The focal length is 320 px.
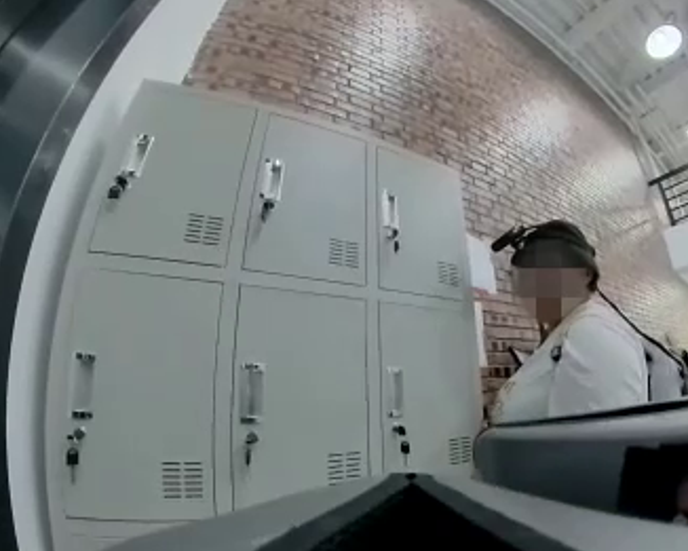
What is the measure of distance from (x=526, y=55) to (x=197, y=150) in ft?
12.050

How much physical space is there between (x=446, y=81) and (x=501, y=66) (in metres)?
0.999

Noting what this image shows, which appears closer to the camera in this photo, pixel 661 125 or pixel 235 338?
pixel 235 338

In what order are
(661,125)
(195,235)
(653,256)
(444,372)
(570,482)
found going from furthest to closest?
(661,125) > (653,256) > (444,372) > (195,235) > (570,482)

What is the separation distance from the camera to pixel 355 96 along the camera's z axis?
4.876ft

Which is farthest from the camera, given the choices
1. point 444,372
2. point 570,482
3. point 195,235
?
point 444,372

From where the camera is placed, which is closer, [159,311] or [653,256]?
[159,311]

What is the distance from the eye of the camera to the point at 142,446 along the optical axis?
0.445m

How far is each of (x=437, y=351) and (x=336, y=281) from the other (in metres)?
0.285

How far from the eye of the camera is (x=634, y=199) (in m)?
2.868

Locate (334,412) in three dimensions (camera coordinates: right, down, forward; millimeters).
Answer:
(-24, 259, 572)

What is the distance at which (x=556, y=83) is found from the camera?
2874 millimetres

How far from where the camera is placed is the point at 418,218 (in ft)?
2.685

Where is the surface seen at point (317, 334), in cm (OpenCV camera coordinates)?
(-5.3, 11.4, 61.8)

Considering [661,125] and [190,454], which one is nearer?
[190,454]

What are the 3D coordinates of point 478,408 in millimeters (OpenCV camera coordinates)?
(323, 323, 684)

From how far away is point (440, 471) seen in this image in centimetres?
59.2

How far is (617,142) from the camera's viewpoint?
3.294 m

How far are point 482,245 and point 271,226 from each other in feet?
3.845

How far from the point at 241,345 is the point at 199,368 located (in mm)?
83

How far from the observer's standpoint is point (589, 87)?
3.627 m

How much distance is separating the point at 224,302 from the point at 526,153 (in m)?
2.236

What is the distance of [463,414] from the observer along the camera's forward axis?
2.177 ft
